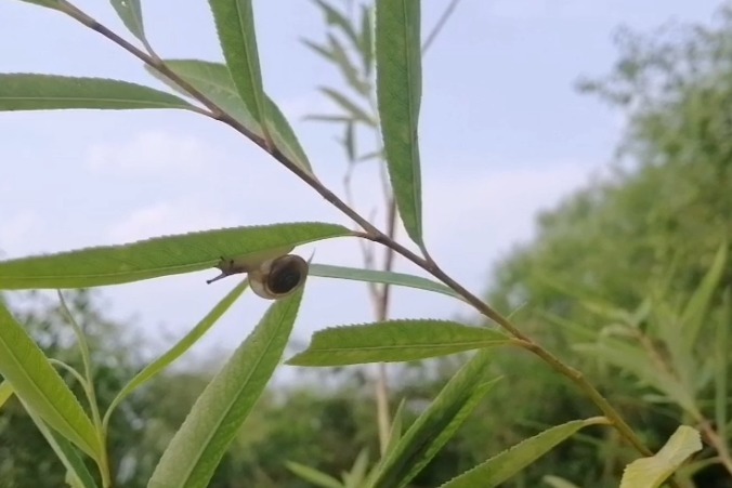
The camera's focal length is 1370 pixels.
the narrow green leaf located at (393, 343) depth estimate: 34.2 cm
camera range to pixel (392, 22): 32.8 cm
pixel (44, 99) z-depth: 31.4 cm
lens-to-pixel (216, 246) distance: 30.6 cm
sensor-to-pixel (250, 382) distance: 34.3 cm
